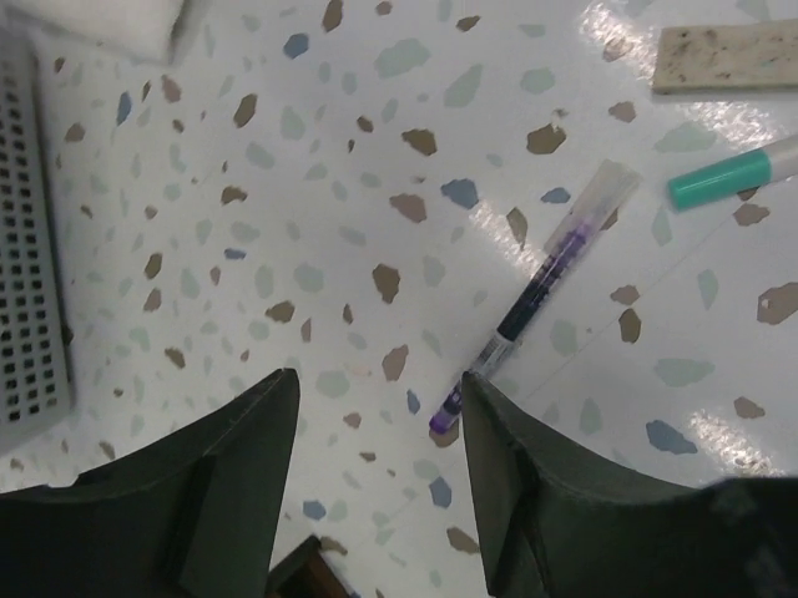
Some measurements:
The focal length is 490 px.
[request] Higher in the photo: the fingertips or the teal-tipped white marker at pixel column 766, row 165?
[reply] The teal-tipped white marker at pixel column 766, row 165
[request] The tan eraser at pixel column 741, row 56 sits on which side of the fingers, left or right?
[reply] Right
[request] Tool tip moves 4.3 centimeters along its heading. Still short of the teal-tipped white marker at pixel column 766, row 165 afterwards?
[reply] Yes
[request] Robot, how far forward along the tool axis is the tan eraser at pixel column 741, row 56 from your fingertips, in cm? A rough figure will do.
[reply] ~9 centimeters
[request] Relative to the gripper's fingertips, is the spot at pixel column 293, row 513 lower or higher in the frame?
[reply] Lower
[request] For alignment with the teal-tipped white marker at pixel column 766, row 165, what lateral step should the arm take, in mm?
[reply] Right 132 millimeters
